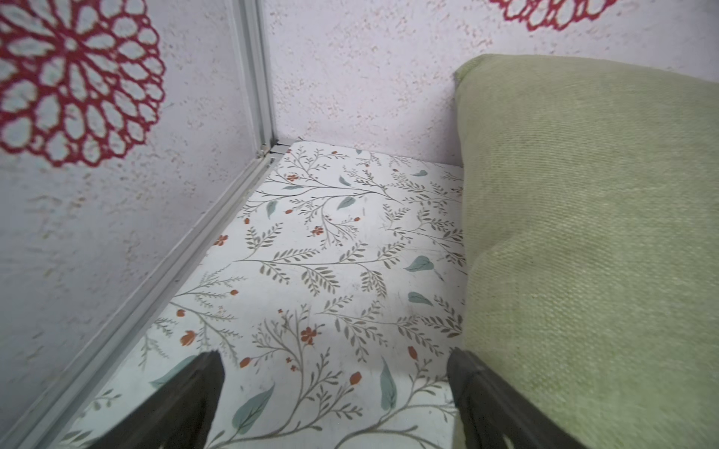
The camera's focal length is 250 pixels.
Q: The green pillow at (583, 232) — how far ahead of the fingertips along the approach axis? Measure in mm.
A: 50 millimetres forward.
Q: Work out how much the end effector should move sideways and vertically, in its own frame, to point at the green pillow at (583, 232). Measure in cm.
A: It's 12.3 centimetres right and 2.6 centimetres up.
